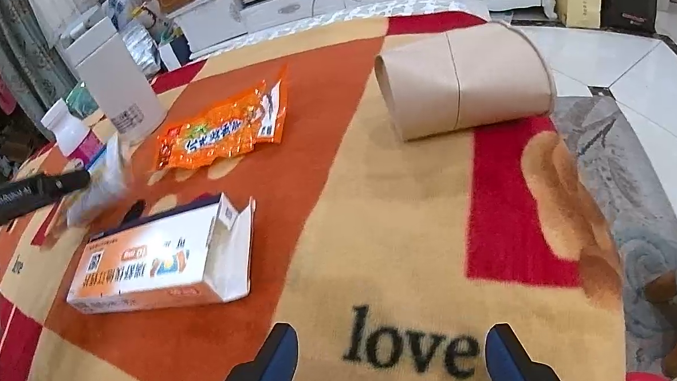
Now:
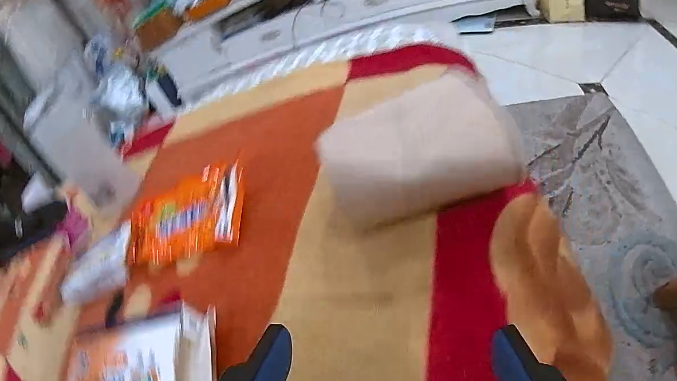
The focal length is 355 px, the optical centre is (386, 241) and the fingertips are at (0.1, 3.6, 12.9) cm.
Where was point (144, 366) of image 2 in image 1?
[170, 254]
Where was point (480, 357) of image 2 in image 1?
[516, 247]
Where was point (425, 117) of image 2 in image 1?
[475, 48]
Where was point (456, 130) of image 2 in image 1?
[501, 60]
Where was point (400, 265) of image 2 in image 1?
[440, 170]
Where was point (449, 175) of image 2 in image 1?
[493, 93]
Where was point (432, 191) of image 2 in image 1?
[476, 108]
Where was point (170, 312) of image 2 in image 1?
[204, 205]
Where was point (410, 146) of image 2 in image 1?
[462, 66]
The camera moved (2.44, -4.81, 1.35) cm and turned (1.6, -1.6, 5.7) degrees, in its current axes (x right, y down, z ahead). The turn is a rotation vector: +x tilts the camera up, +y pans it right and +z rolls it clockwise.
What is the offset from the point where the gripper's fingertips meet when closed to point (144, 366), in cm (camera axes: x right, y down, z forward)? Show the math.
In image 1: (170, 254)
Lens distortion: too large to triangulate
Estimated depth ≈ 15.2 cm
Right of the camera ≈ -13.2 cm
Down from the camera ≈ 6.9 cm
Offset = (right, down, depth) - fingertips = (-13.2, 6.9, 15.2) - (0.1, 3.6, 12.9) = (-13.3, 3.3, 2.3) cm
Between the fingers? no
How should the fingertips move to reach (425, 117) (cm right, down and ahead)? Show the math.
In image 1: (475, 48)
Lens distortion: too large to triangulate
Estimated depth ≈ 15.5 cm
Right of the camera ≈ 1.8 cm
Down from the camera ≈ -5.7 cm
Offset = (right, down, depth) - fingertips = (1.8, -5.7, 15.5) - (0.1, 3.6, 12.9) = (1.7, -9.3, 2.6) cm
Between the fingers? no
